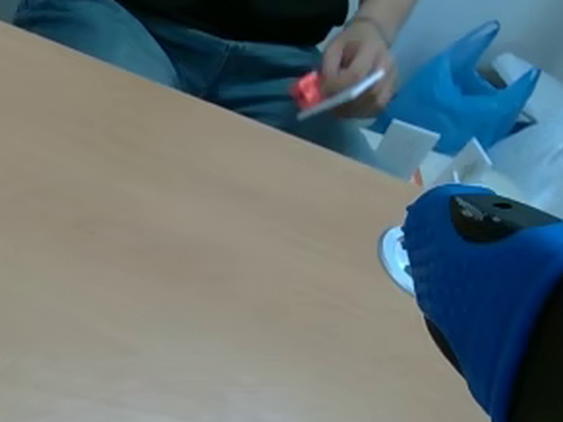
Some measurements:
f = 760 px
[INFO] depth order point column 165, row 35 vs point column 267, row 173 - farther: point column 165, row 35
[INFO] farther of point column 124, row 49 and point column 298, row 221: point column 124, row 49
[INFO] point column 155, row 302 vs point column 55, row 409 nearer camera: point column 55, row 409
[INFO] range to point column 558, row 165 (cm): 180
